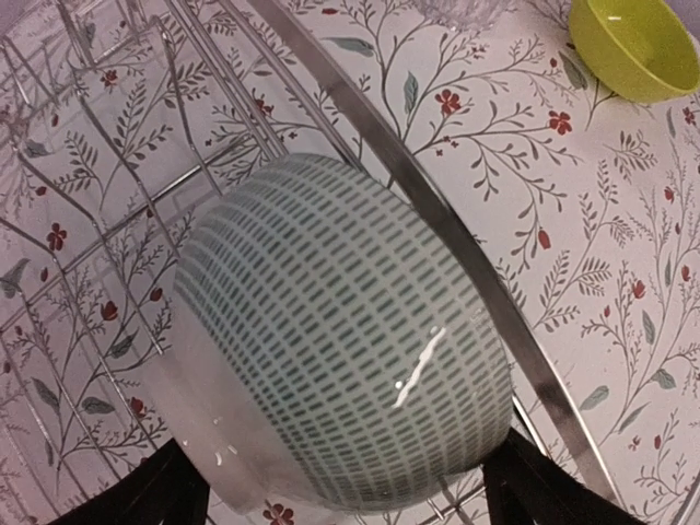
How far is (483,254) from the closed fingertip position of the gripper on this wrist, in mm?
125

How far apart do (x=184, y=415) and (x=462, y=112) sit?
0.648 feet

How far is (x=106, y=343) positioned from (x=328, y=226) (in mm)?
169

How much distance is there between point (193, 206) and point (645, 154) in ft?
0.966

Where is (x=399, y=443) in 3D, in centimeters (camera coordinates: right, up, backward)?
(1.0, -3.4, -6.2)

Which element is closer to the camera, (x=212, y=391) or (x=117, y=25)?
(x=212, y=391)

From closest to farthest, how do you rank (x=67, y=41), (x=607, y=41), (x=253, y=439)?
(x=253, y=439)
(x=607, y=41)
(x=67, y=41)

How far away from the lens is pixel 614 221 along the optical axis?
189 millimetres

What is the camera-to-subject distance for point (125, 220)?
17.8 cm

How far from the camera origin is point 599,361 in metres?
0.176

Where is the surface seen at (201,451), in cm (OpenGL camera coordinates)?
(-3.1, -4.1, -6.7)

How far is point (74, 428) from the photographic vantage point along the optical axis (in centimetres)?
16.0

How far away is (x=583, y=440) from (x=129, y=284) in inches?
10.54

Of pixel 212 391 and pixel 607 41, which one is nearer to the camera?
pixel 212 391

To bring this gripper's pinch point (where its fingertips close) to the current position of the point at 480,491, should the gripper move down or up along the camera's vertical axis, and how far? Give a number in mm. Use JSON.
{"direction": "down", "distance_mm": 73}

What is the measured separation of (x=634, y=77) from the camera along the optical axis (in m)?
0.162

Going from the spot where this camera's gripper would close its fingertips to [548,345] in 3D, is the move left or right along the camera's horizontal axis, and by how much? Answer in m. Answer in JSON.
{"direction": "right", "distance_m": 0.108}

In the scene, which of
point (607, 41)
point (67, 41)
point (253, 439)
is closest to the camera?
point (253, 439)

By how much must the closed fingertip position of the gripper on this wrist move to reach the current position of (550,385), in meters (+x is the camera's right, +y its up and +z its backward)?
(0.110, -0.017, -0.080)

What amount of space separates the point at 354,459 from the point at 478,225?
0.490 ft

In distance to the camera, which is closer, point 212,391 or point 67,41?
point 212,391

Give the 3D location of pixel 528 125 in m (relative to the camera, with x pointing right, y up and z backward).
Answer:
(0.109, 0.079, -0.195)

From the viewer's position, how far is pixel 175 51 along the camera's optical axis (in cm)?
19.5

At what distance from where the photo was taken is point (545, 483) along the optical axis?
0.060 metres

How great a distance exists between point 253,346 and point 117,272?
0.152 metres

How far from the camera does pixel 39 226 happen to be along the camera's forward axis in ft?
0.576

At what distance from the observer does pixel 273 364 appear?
64 mm
